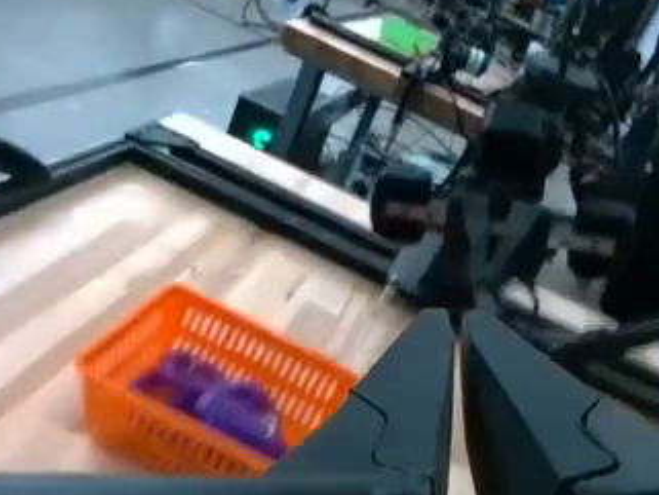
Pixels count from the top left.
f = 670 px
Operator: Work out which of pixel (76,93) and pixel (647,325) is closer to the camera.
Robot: Pretty sure it's pixel (647,325).
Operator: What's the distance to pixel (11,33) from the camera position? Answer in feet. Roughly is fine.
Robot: Approximately 11 ft.
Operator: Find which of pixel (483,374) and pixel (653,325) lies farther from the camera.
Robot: Pixel (653,325) is more distant.
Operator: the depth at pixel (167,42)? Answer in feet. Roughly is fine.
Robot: About 13 ft.
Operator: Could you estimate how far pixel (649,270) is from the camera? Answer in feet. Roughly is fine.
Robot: I'd estimate 6 ft.
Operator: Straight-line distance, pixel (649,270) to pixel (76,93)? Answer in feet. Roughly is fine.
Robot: Close to 8 ft.
